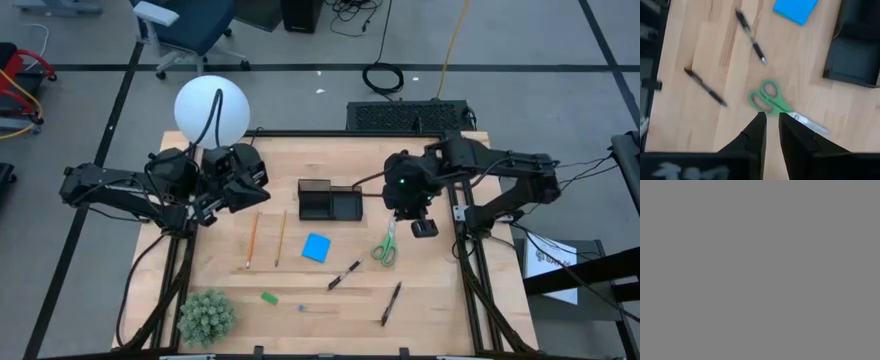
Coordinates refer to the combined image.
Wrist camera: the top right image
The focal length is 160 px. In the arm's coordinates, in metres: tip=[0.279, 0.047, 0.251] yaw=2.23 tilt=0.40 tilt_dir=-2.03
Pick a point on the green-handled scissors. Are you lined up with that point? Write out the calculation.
Green-handled scissors: at (770, 99)
Spot straight below the gripper: (782, 99)
Error right in the image ~ -0.026 m
Error up in the image ~ 0.000 m
Image right, in the arm's axes = (cos(yaw), sin(yaw)) = (cos(2.23), sin(2.23)) = (-0.612, 0.790)
Image up, in the arm's axes = (-sin(yaw), cos(yaw)) = (-0.790, -0.612)
Move = error right * image right + error up * image up = -0.026 * (-0.612, 0.790) + 0.000 * (-0.790, -0.612) = (0.016, -0.021) m
Target = tip + move = (0.279, 0.047) + (0.016, -0.021) = (0.295, 0.026) m
Length of the move = sqrt(0.016**2 + (-0.021)**2) = 0.026 m
Lined up (within 0.02 m)? 0.026 >= 0.02, so no
